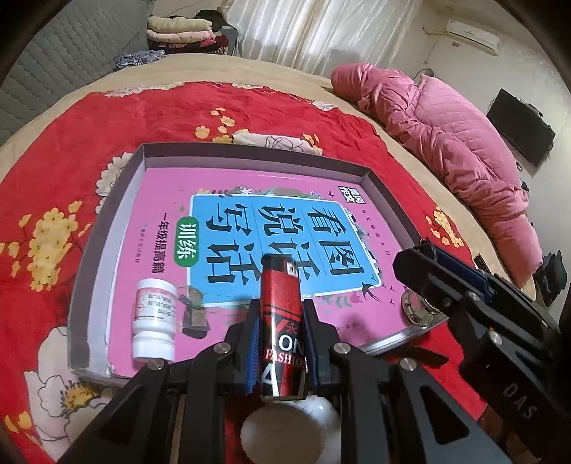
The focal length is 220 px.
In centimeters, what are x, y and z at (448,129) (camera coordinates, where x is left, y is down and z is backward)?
(-65.2, -47.2, -57.7)

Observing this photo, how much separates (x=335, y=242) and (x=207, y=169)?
15.9 centimetres

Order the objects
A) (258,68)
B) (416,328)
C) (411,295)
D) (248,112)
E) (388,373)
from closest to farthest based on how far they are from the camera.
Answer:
(388,373) < (416,328) < (411,295) < (248,112) < (258,68)

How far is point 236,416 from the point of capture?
10.6 centimetres

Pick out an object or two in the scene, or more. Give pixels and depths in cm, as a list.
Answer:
- pink quilted jacket [446, 136]: 51.8 cm
- white pill bottle [153, 321]: 9.6 cm
- white cap [288, 431]: 9.2 cm
- shallow grey box [142, 156]: 18.6 cm
- pink book [160, 199]: 17.9 cm
- red lighter [280, 321]: 9.9 cm

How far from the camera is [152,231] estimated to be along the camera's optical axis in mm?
157

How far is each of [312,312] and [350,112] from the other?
79.9 centimetres

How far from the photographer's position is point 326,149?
358 mm

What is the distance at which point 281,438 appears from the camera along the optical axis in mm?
89

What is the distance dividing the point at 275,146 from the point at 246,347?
27.1 cm

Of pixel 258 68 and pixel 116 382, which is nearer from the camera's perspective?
pixel 116 382

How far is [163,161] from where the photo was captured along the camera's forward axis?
20.3 cm

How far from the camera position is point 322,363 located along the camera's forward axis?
0.072 m

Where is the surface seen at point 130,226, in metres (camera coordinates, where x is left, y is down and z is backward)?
(0.129, -0.020, -0.152)

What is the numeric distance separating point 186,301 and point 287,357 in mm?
80

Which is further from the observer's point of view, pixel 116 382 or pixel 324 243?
pixel 324 243

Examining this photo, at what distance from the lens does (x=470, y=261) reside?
0.961 ft

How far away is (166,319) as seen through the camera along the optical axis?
0.332 feet
